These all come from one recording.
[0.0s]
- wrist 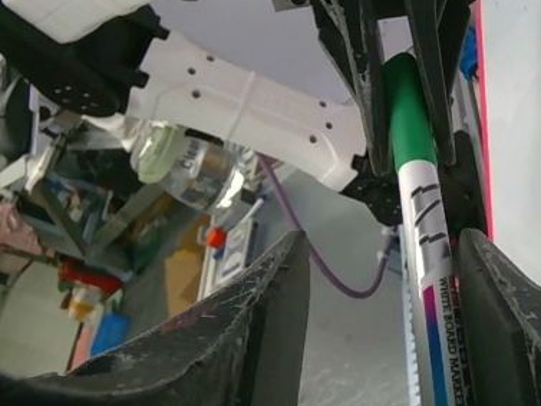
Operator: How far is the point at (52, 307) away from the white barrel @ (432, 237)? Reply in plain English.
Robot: It comes to 197.7in.
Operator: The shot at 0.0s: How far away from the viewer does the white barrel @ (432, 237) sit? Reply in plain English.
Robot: Roughly 5.3in from the viewpoint.
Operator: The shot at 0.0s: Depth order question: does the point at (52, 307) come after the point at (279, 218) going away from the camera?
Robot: yes
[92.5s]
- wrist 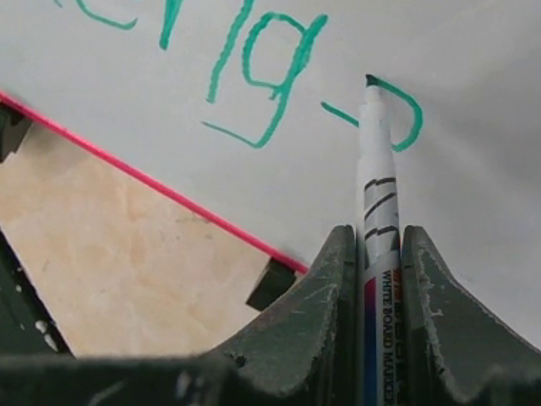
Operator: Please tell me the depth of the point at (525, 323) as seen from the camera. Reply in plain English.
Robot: The camera is 9.0in from the point at (525, 323).
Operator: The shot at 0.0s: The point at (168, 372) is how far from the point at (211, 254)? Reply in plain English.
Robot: I get 40.4in.
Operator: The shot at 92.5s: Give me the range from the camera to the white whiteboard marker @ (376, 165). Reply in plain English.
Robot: I'd estimate 5.8in.
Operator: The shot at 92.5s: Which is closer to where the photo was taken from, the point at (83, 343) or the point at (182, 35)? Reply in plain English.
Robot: The point at (182, 35) sits closer.
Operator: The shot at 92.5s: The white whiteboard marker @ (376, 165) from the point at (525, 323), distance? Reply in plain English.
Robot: Around 4.8in.
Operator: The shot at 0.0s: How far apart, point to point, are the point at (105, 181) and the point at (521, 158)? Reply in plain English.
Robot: It comes to 160.4in.
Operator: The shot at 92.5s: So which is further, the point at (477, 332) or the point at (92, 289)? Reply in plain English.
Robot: The point at (92, 289) is further.
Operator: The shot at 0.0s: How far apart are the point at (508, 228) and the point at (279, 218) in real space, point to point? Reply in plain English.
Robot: Roughly 21.6in.
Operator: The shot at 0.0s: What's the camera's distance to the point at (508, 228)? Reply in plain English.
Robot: The camera is 17.3in from the point at (508, 228).
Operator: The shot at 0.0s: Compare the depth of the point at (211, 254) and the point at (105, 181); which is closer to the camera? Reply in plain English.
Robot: The nearer one is the point at (211, 254).
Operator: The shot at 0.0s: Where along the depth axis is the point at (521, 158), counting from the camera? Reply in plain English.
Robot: Somewhere near 15.5in.
